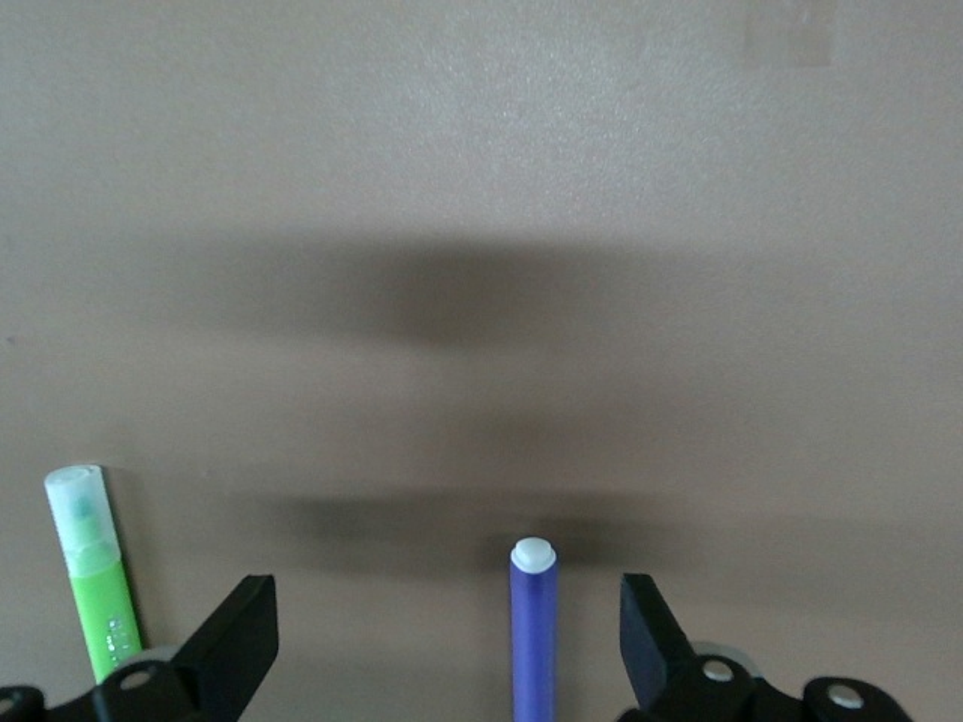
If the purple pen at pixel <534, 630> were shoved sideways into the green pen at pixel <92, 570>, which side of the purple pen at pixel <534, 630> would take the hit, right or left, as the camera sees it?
left
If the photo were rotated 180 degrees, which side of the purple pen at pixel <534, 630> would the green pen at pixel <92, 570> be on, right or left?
right
